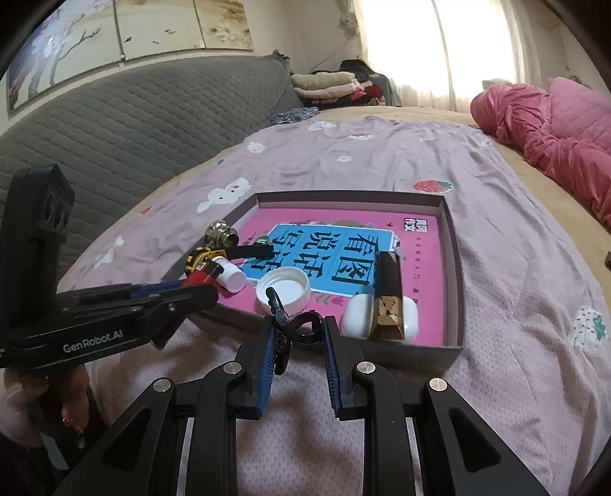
What is the distance between the camera and point column 319, row 240?
a: 28.7 centimeters b: 43.4 centimeters
a
How far away does point column 421, row 127 sit from the point where this was shot?
a: 96.0 centimeters b: 64.6 centimeters c: 43.4 centimeters
b
what is distance of point column 464, row 248 to the camera
a: 21.9 centimeters b: 105.3 centimeters c: 48.0 centimeters d: 10.0 centimeters
a
Point column 305, row 83 vs point column 189, row 189, which is nearer the lens?
a: point column 305, row 83 b: point column 189, row 189
b
Which is nearest the camera out of point column 330, row 279 and point column 346, row 86?
a: point column 346, row 86 b: point column 330, row 279
b
Measure the straight-line distance from point column 464, row 248 to point column 330, row 279.
a: 10.6 centimeters b: 15.8 centimeters c: 23.8 centimeters
b
what's the real distance point column 421, row 127 to point column 319, row 240
a: 141.7 centimeters b: 69.2 centimeters
b
